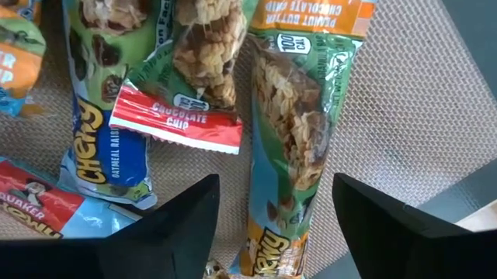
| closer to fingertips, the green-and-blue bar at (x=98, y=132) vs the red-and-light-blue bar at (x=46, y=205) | The green-and-blue bar. |
